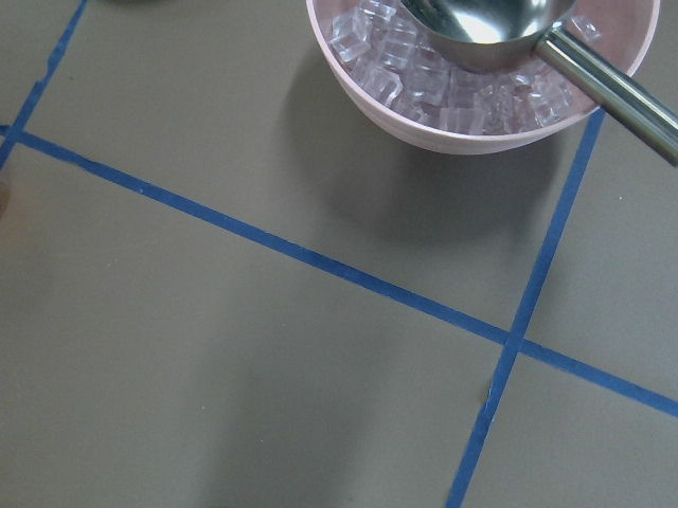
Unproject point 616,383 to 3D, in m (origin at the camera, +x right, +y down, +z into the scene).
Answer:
(0.183, 0.088, 0.325)

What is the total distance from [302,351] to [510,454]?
0.500ft

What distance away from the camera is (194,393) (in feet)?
1.098

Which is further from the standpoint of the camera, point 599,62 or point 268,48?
point 268,48

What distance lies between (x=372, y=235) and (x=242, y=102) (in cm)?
14.1

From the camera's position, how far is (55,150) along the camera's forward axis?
1.205 feet

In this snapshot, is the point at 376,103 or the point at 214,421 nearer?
the point at 376,103

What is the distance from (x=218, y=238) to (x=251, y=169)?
5.6 cm

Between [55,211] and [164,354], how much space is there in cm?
13.5

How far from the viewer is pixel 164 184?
0.360 metres

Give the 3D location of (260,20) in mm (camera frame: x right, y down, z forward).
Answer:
(-62, -180, 379)

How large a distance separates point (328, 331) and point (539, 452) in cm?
15.9

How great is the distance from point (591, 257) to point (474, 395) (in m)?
0.126

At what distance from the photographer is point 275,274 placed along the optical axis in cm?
34.6

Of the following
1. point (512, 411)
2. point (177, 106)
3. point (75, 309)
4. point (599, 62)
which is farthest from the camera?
point (177, 106)

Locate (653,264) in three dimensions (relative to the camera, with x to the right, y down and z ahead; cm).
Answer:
(21.6, 0.8, 33.7)

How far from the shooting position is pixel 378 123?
296 mm

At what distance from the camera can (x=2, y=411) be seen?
0.337m

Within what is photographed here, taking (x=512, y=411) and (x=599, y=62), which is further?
(x=512, y=411)

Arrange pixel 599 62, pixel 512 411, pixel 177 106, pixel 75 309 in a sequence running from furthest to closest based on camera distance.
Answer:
1. pixel 177 106
2. pixel 75 309
3. pixel 512 411
4. pixel 599 62

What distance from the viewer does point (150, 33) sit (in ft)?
1.248

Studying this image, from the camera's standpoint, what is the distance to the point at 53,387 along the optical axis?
339 millimetres

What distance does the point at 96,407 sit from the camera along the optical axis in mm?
335
